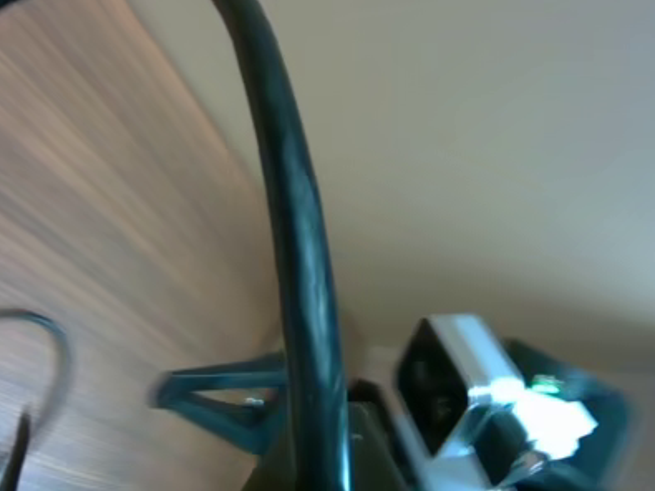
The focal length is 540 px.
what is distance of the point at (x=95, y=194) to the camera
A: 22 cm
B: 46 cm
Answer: B
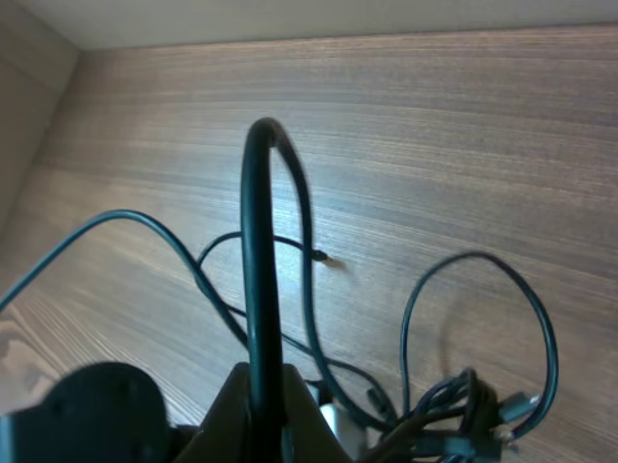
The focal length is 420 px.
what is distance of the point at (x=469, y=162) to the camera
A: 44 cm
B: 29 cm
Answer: A
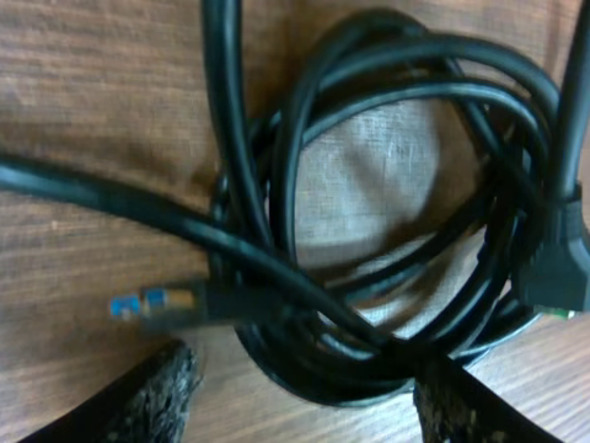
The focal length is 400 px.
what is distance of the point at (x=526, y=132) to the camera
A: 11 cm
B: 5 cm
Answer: A
